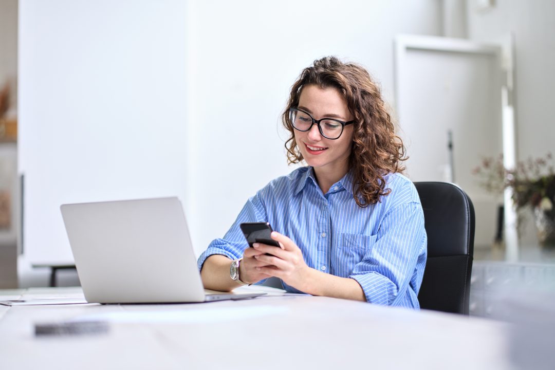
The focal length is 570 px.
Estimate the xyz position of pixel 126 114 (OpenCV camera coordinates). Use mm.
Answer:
(-868, -404, 3264)

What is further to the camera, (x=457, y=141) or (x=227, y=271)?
(x=457, y=141)

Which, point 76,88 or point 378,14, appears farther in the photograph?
point 378,14

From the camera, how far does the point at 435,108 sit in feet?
13.6

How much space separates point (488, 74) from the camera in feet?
14.0

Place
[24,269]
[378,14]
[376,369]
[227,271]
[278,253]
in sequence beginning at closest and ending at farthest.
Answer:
[376,369]
[278,253]
[227,271]
[24,269]
[378,14]

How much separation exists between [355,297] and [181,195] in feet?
7.17

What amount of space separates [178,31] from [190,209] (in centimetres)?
106

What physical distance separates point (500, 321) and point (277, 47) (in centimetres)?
347

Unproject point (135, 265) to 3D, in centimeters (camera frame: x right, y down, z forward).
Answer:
(-28, 16, 110)

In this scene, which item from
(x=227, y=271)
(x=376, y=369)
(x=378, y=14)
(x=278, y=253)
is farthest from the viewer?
(x=378, y=14)

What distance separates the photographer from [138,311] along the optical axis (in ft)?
3.20

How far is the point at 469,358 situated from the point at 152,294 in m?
0.71

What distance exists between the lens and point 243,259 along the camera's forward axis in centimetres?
129

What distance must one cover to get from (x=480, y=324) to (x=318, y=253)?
818 mm

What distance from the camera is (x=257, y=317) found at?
86 centimetres

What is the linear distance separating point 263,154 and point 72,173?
1.19m

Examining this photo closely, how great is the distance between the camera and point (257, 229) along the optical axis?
1.08 m

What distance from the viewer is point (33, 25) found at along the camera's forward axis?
316 centimetres

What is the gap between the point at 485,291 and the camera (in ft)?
8.45

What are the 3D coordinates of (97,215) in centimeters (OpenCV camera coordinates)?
(-35, 6, 111)

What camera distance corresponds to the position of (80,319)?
2.97 ft

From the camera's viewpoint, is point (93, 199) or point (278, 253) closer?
point (278, 253)
